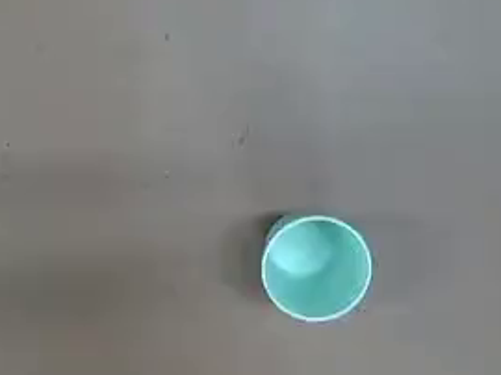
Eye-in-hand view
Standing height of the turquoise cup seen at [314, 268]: 6.0cm
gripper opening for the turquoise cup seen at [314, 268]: 8.5cm
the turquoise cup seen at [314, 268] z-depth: 56.9cm
